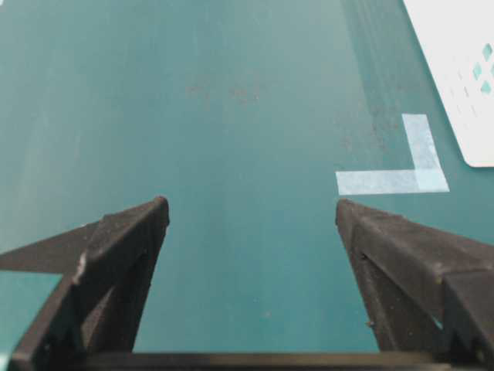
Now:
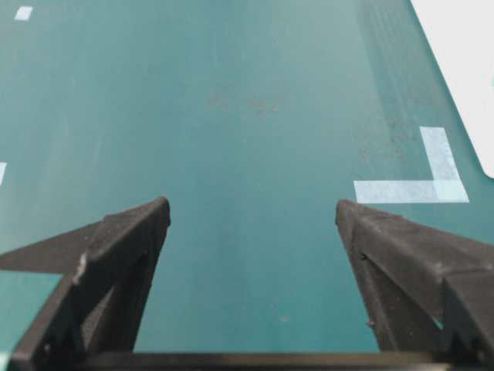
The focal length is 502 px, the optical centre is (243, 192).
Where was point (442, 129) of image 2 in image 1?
[424, 116]
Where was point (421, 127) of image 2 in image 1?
[403, 115]
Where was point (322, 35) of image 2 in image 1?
[304, 17]
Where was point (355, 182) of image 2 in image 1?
[337, 172]
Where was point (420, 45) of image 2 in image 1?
[403, 28]
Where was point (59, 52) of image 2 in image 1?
[34, 40]
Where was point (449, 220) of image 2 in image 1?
[429, 210]
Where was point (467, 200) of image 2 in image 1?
[447, 189]
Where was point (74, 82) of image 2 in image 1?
[51, 72]
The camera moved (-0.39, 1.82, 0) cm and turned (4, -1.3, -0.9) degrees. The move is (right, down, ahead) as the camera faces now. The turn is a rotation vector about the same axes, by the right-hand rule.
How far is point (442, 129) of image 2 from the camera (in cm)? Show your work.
In image 1: (424, 116)
Lens distortion: small
Without the rotation = (424, 116) rotated by (-4, 1.3, 0.9) degrees = (436, 154)
Shift in y = 154 − 129 = 25 px
Pixels from centre = 154 − 192 = -38 px
Depth = (focal length × move down − pixels from centre × move ahead) / shift = (502 × 1.82 − (-38) × 0) / 25 = (913.64 − 0) / 25 = 913.64 / 25 = 36.5 cm
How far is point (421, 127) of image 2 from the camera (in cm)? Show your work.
In image 1: (403, 115)
Lens distortion: small
Without the rotation = (403, 115) rotated by (-4, 1.3, 0.9) degrees = (415, 153)
Shift in y = 153 − 127 = 26 px
Pixels from centre = 153 − 192 = -39 px
Depth = (focal length × move down − pixels from centre × move ahead) / shift = (502 × 1.82 − (-39) × 0) / 26 = (913.64 − 0) / 26 = 913.64 / 26 = 35.1 cm
